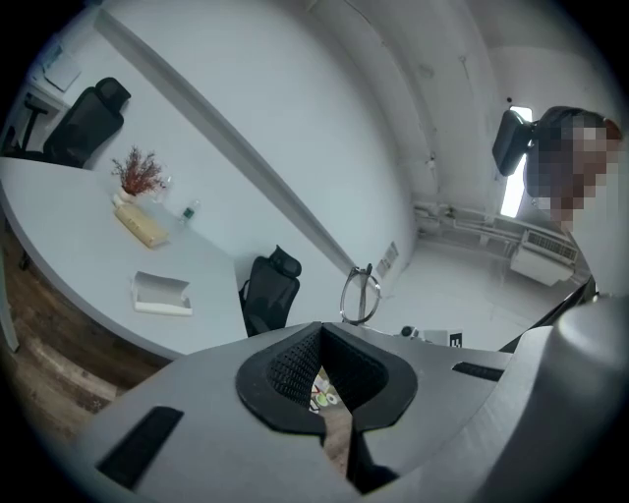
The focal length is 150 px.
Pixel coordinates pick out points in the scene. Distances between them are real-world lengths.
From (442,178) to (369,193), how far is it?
3.954 feet

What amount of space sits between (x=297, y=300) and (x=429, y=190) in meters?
2.400

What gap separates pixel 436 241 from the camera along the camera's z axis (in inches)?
97.42

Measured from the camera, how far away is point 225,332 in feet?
1.247

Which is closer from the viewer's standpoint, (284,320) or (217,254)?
(217,254)

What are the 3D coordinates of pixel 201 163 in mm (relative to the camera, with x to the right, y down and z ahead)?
(-812, -612, 798)

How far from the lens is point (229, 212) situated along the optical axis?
3.326 ft

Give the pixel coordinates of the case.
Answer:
(163, 294)

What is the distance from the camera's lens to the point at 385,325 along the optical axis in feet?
7.281

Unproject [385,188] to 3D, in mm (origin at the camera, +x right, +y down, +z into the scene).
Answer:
(872, -803, 1729)

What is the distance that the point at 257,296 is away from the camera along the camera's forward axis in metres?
0.953

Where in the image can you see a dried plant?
[138,172]

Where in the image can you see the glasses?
(360, 294)

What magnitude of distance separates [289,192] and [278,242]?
44.8cm

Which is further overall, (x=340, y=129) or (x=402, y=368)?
(x=340, y=129)

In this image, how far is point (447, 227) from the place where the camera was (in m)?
2.125

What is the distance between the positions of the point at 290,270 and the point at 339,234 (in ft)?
2.035

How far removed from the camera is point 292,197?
4.061 feet

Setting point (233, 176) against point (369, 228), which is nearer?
point (233, 176)

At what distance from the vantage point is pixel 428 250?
2.529 m
